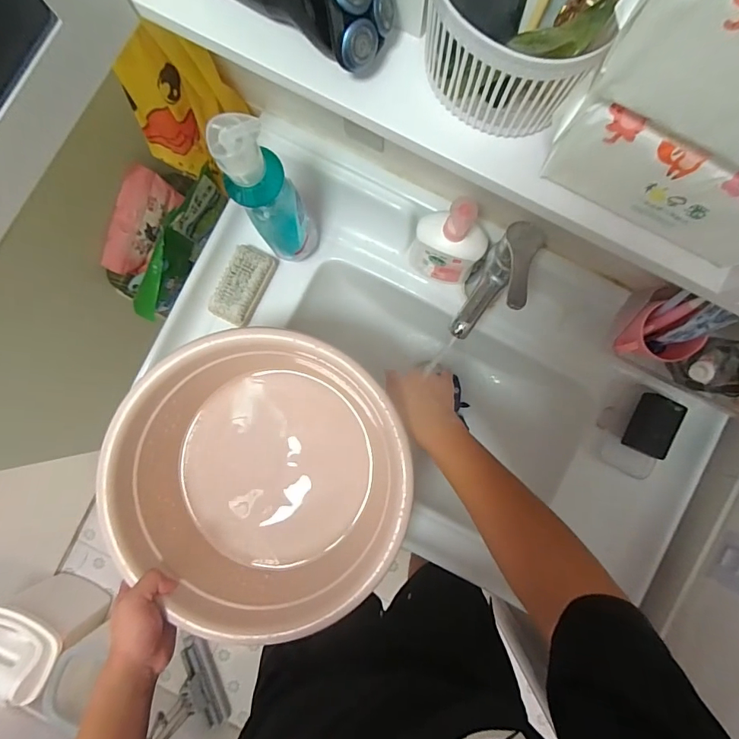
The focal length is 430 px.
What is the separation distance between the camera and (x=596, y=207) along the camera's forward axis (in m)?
0.321

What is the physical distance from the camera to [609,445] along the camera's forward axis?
2.137 feet

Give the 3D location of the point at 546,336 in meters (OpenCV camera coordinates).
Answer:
(0.281, -0.052, 0.682)

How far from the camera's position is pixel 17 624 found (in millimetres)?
1154

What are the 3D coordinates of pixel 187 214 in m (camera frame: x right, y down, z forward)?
(-0.292, -0.248, 0.698)

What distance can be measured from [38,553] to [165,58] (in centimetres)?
185.3

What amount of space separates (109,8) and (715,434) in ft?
2.753

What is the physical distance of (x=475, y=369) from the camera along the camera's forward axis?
0.789m

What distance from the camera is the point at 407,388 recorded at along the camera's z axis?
1.826 feet

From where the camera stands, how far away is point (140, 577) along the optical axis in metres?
0.486

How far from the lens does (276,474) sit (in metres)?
0.644

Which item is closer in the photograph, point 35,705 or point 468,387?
point 468,387

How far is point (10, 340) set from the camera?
762 mm

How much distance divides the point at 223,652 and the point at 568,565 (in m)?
1.423

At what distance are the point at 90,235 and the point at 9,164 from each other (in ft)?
2.093

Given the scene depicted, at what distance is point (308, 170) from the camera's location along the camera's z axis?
640 mm

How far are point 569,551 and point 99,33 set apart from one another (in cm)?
58.8

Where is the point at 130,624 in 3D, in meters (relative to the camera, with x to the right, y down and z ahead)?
(-0.252, 0.270, 0.452)

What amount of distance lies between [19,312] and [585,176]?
2.943 feet

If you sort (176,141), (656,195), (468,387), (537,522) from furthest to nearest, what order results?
(468,387), (176,141), (537,522), (656,195)

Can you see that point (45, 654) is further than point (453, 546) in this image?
Yes

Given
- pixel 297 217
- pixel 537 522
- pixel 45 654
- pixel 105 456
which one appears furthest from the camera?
pixel 45 654
